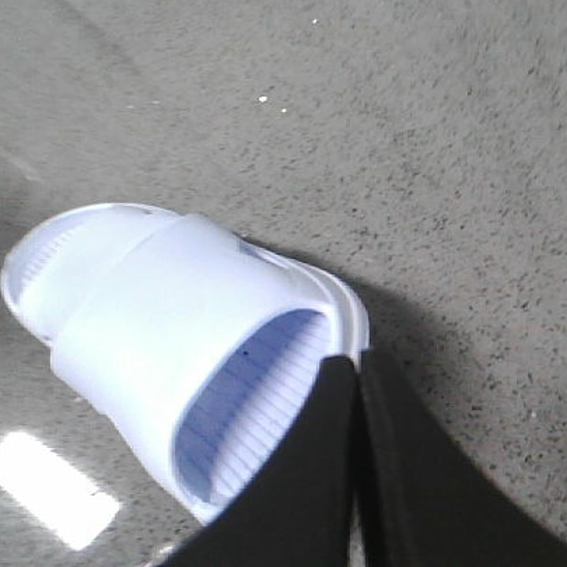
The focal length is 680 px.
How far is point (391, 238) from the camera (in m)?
0.354
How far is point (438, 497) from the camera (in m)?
0.072
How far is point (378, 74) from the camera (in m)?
0.429
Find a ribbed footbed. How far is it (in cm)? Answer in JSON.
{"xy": [244, 412], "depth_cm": 25.8}
